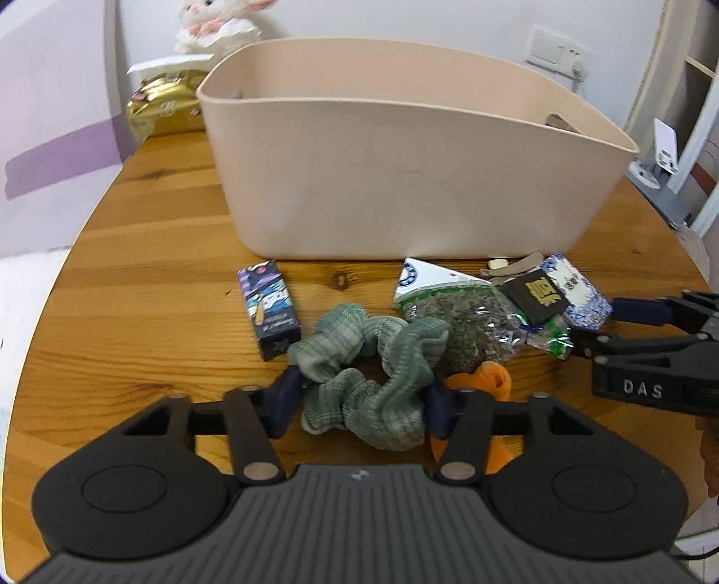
Prompt: From the camera, how far is pixel (293, 192), in mm? No need to be exact.
Response: 170 millimetres.

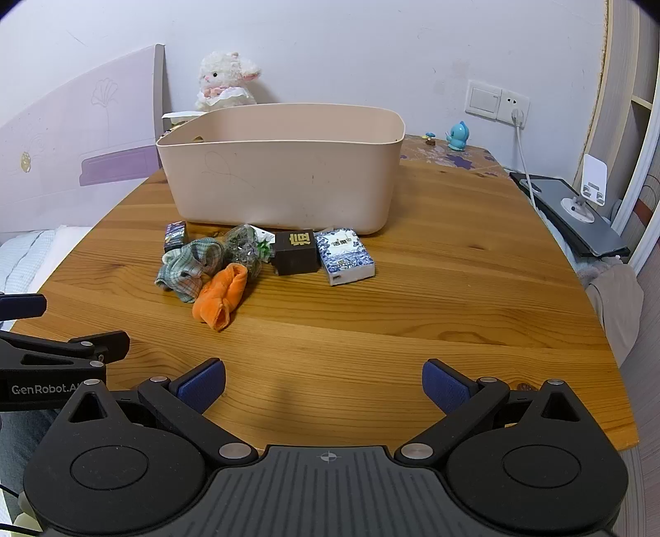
Prompt: From the camera, how far is pixel (490, 142), in mm? No need to be exact.
Response: 668 millimetres.

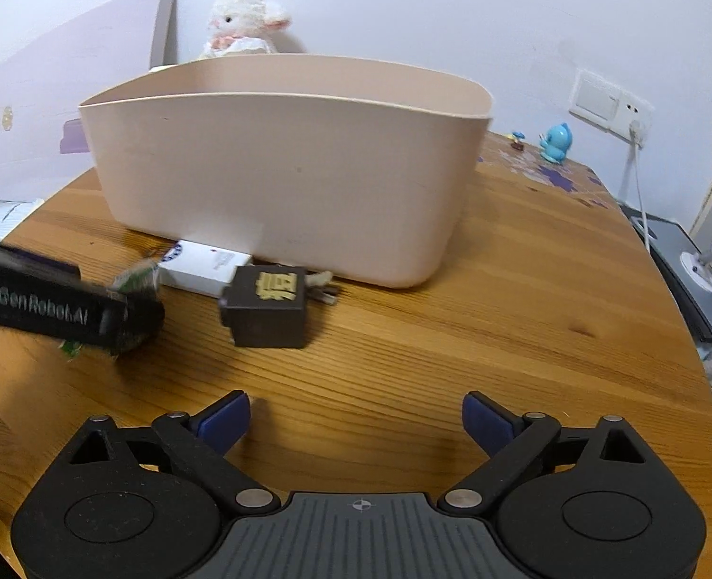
Prompt: From the camera, how far is pixel (305, 229), in mm? No need to be exact.
Response: 198 millimetres.

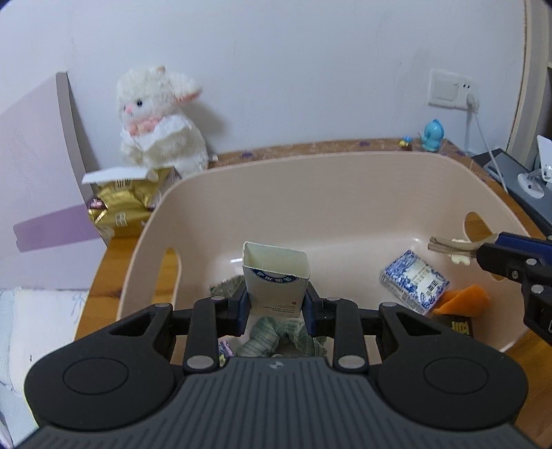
Prompt: From the camera, how far is pixel (143, 107), in mm? No need to be exact.
Response: 341 millimetres.

